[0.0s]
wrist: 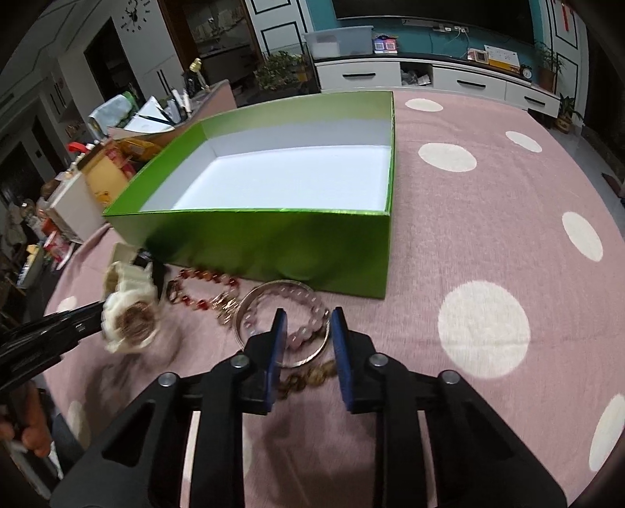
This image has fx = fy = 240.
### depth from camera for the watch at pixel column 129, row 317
The camera is 11.4 cm from the watch at pixel column 129, row 317.

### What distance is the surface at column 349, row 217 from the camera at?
It's about 10.0 cm away.

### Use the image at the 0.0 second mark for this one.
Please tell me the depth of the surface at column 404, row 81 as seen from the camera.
Close to 129.6 cm.

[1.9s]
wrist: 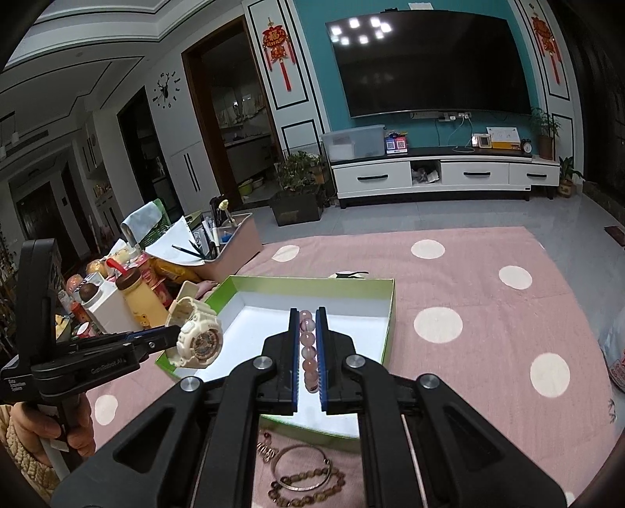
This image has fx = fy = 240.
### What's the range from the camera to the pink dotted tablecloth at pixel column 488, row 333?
Estimated at 24.9 cm.

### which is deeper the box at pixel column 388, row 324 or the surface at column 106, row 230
The more distant is the surface at column 106, row 230.

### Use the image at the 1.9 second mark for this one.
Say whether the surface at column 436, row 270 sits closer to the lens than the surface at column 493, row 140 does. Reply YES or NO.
YES

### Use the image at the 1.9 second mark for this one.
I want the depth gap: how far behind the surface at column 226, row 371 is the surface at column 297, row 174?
About 166.8 cm further away.

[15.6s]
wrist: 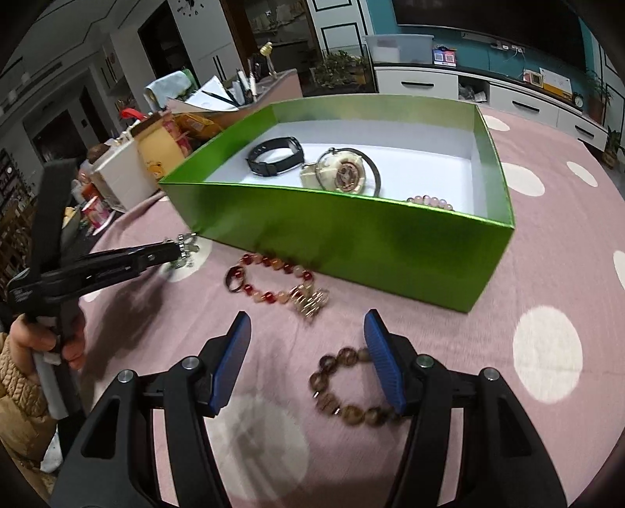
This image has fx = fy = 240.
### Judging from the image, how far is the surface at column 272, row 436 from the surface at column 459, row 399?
They're about 10.1 cm apart.

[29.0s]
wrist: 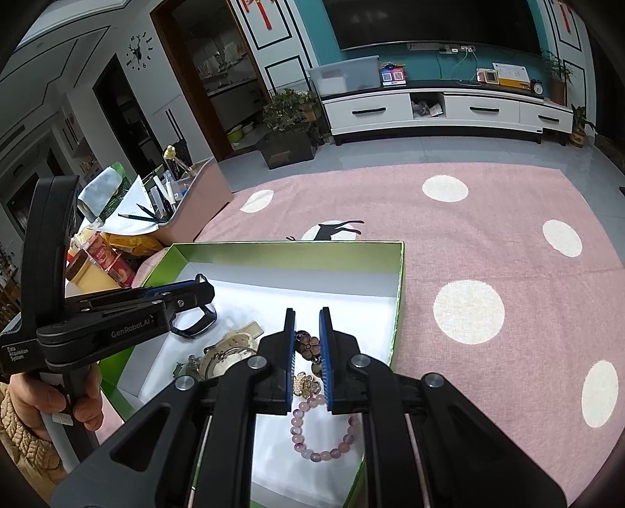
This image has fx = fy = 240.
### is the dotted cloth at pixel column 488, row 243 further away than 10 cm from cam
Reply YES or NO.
YES

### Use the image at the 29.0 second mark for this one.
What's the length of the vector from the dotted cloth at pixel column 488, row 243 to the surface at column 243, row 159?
Approximately 233.1 cm.

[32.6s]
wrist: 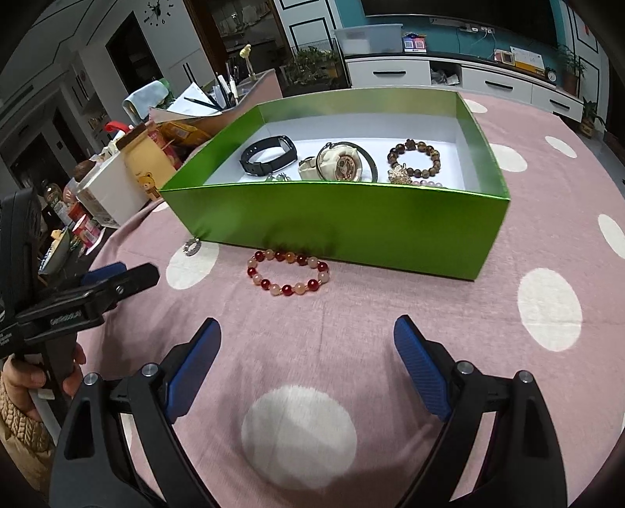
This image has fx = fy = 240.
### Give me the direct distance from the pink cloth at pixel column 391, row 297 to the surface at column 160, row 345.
Estimated: 19.7 cm.

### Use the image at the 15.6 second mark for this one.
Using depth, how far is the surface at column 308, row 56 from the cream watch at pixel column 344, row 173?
Looks like 399.6 cm.

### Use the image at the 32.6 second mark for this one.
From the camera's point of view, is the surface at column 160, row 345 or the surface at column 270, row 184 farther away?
The surface at column 160, row 345 is deeper.

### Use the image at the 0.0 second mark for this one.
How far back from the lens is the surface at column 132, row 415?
That's 4.4 cm.

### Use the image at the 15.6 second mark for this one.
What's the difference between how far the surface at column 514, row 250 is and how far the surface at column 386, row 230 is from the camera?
The gap is 3.0 cm.

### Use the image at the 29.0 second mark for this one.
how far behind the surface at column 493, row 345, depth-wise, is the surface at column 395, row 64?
Something like 111.8 cm.

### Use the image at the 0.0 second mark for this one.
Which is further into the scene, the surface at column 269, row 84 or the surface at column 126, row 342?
The surface at column 269, row 84 is the farther one.

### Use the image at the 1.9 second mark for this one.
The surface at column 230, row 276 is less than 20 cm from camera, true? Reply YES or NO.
NO

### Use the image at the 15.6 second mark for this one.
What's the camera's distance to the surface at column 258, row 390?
Close to 12.7 cm.

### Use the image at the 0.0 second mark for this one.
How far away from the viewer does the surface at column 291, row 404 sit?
The camera is 12.0 cm from the surface at column 291, row 404.

